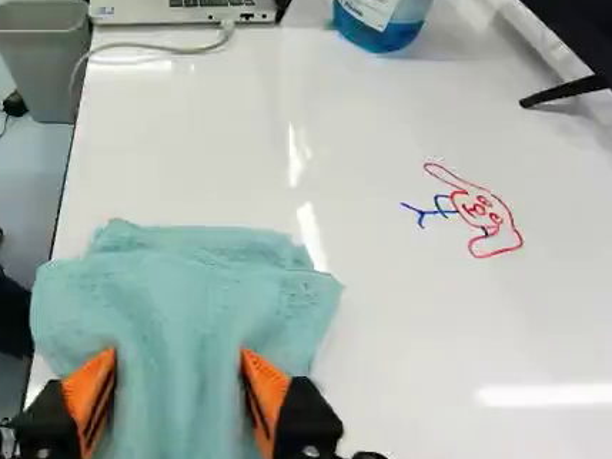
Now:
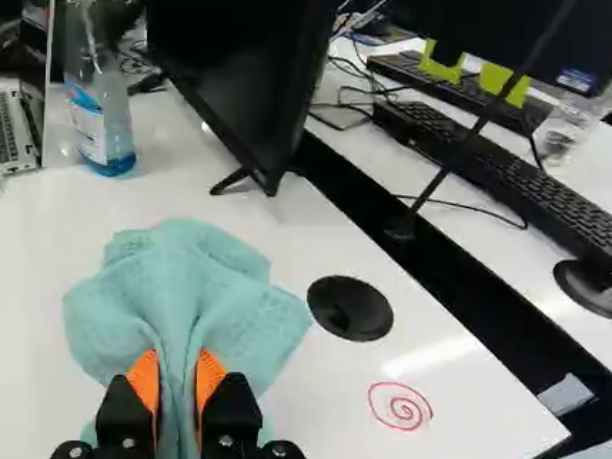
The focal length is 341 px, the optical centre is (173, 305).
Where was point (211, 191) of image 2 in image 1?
[522, 103]
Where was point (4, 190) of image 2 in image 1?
[235, 42]
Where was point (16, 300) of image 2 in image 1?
[259, 181]
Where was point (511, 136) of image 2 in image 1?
out of view
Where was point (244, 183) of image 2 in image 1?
[568, 102]
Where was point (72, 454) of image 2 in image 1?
on the gripper
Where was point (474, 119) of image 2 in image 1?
out of view
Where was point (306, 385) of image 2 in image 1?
out of view
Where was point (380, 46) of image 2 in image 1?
out of view
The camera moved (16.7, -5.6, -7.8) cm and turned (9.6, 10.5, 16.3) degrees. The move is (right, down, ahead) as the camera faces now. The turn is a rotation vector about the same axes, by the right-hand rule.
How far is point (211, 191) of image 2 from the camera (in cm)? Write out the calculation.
Match in image 1: (522, 103)
Lens distortion: too large to triangulate
Depth ≈ 49.1 cm
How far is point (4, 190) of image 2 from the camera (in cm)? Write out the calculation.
Match in image 1: (235, 42)
Lens distortion: small
With the camera's turn undone = (235, 42) rotated by (-9.6, -10.5, -16.3) degrees = (109, 125)
Disparity in x = 109 - 4 = 105 px
Pixels from centre = 109 - 173 = -64 px
Depth = (focal length × move right - pixels from centre × move ahead) / disparity = (341 × 16.7 - (-64) × (-7.8)) / 105 = (5694.7 - 499.2) / 105 = 5195.5 / 105 = 49.5 cm
